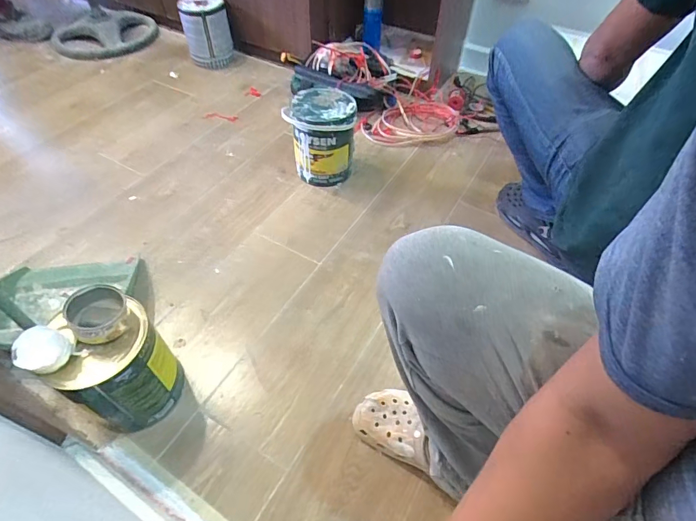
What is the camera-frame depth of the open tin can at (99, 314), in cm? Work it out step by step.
Edges: (62, 314), (129, 314)
True size across the line of sight ≈ 10.2 cm
Size in the image = 129 − 62 = 67 px
Focal length ≈ 410 px
Distance = focal length × true size ÷ size in the image = 410 × 10.2 ÷ 67 = 62.4 cm
